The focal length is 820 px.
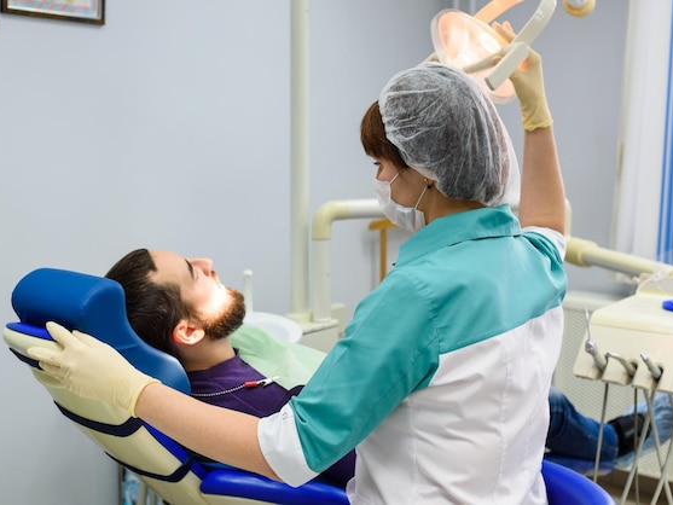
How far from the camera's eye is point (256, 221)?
9.11 ft

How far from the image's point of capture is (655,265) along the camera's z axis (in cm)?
223

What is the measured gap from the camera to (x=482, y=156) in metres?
1.22

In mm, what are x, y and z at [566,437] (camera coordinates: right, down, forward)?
(581, 469, 2075)

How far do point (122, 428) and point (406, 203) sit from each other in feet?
2.04

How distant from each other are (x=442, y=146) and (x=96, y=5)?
1.39m

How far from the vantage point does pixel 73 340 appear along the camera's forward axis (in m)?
1.31

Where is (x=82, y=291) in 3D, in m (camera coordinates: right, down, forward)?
(-0.42, 0.07, 1.36)

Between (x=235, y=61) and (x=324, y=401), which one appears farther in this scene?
(x=235, y=61)

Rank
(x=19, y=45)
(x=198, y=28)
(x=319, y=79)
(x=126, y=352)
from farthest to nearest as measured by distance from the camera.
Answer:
(x=319, y=79), (x=198, y=28), (x=19, y=45), (x=126, y=352)

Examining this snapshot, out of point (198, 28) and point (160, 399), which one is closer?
point (160, 399)

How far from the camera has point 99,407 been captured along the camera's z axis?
140 centimetres

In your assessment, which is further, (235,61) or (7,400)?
(235,61)

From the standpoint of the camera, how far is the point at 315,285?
8.27 feet

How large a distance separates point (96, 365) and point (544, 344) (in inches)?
27.9

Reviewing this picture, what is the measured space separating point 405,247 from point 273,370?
703mm

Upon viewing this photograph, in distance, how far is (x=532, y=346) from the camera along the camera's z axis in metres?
1.27

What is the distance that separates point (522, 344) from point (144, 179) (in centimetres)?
147

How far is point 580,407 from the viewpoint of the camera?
121 inches

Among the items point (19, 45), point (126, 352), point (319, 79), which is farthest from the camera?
point (319, 79)

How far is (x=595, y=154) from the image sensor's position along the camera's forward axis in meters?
3.21

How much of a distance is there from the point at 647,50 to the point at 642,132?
0.93 feet

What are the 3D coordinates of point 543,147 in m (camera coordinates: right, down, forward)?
(0.41, -0.20, 1.61)
